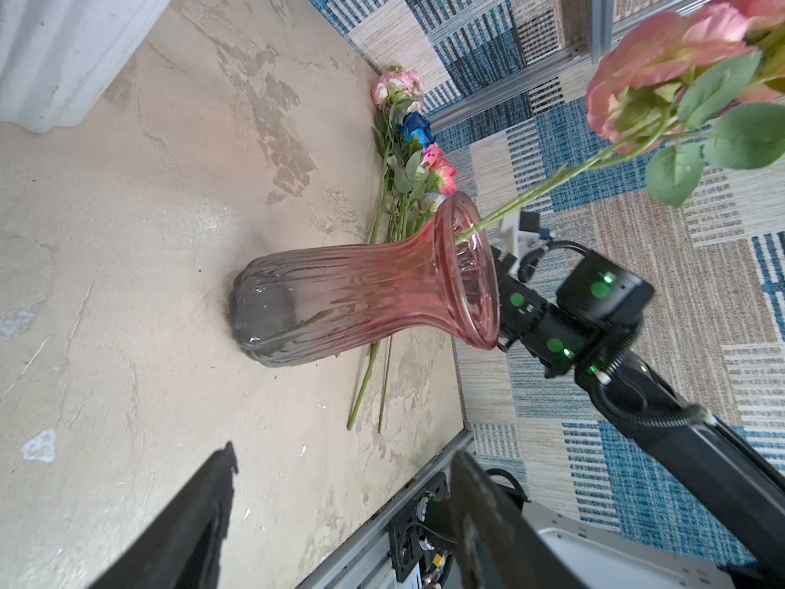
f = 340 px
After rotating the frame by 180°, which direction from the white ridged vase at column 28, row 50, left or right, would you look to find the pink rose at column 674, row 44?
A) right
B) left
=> B) left
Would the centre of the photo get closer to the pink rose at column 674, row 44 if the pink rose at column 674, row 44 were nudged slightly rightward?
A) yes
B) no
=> B) no
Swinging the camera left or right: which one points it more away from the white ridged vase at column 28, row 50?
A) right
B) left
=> A) right
